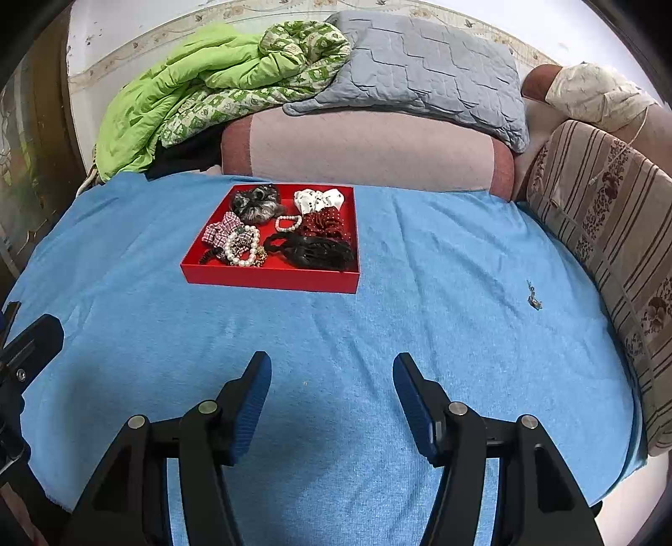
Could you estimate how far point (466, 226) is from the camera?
450mm

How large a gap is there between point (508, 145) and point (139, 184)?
102.8 centimetres

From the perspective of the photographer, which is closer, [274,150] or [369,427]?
[369,427]

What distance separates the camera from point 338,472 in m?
0.179

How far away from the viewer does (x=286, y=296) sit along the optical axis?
0.317 meters

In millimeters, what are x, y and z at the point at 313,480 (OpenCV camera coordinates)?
(-15, 159, 173)

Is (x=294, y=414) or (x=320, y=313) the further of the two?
(x=320, y=313)

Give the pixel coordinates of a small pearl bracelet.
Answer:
[288,223]

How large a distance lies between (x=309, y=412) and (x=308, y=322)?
10.6 cm

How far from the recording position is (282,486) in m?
0.167

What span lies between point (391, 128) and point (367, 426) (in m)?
0.600

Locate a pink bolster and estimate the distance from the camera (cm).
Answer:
(370, 149), 53.3 cm

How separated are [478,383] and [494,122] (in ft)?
2.125

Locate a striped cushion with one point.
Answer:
(609, 219)

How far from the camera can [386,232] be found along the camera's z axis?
16.59 inches

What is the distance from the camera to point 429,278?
1.146 ft

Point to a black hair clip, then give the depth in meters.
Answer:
[317,252], 0.329 meters

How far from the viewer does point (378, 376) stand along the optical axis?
24.8 cm

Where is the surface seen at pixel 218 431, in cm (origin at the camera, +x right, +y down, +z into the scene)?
(-3.6, 4.5, 6.7)

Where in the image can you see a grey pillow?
(420, 72)

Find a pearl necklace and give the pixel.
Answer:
[242,248]

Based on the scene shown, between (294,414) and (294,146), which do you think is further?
(294,146)

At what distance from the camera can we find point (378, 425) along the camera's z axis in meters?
0.211
